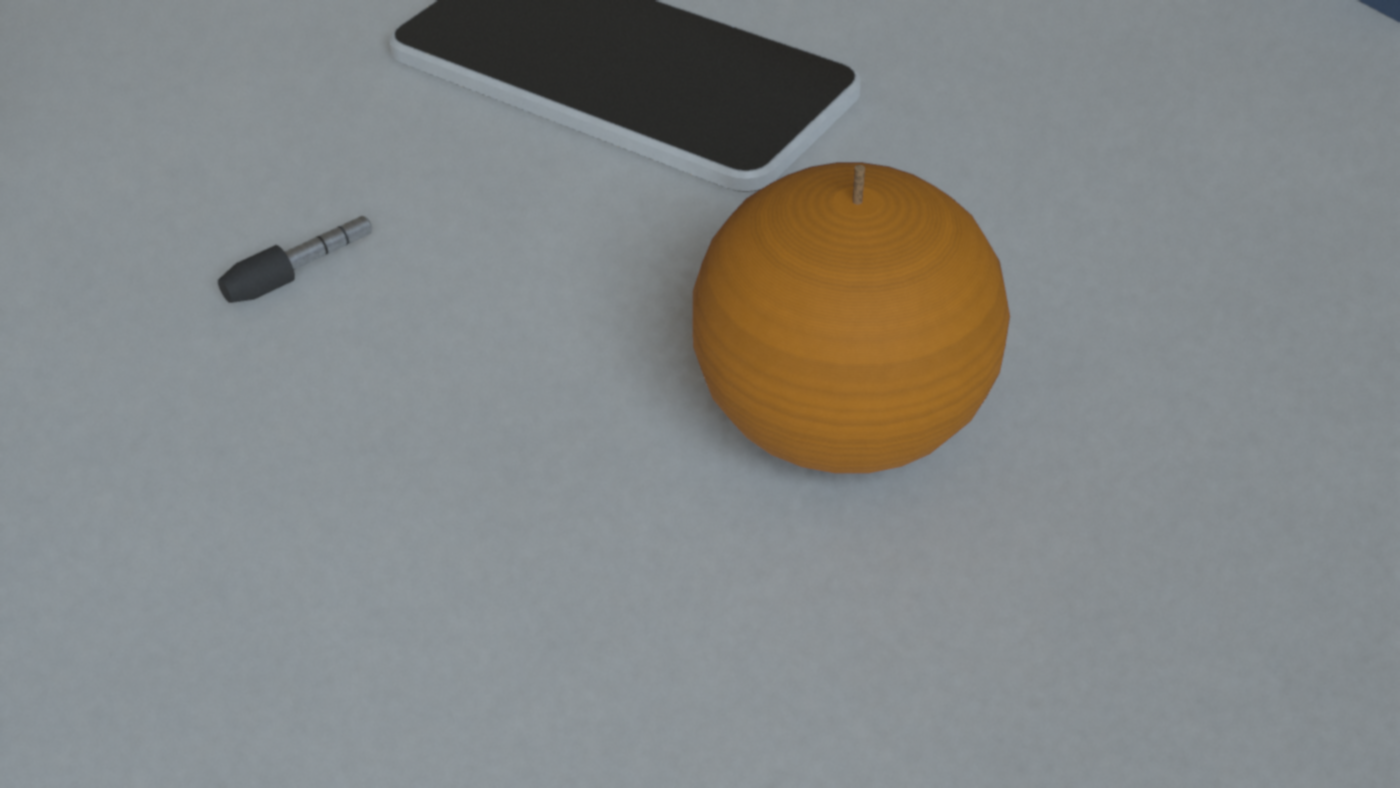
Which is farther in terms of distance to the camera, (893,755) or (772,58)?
(772,58)

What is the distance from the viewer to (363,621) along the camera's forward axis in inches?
16.98

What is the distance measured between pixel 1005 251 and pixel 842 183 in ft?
0.386

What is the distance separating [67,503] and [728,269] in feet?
0.619

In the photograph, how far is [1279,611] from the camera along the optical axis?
432 millimetres

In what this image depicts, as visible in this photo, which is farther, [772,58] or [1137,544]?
[772,58]

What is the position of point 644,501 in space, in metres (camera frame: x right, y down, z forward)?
(-0.015, 0.029, 0.460)

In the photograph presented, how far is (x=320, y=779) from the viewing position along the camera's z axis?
1.304 ft

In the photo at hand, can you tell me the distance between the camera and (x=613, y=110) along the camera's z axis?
1.901ft

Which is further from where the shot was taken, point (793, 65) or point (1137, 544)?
point (793, 65)

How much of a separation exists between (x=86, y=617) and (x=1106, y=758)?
0.252 metres

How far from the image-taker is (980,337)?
427 mm

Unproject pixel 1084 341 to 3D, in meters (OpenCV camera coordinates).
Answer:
(0.113, -0.015, 0.506)

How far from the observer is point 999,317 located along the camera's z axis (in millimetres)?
435

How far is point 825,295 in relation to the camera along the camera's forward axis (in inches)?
16.37

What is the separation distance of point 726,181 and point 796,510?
0.465 feet

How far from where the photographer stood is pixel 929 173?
0.566 metres
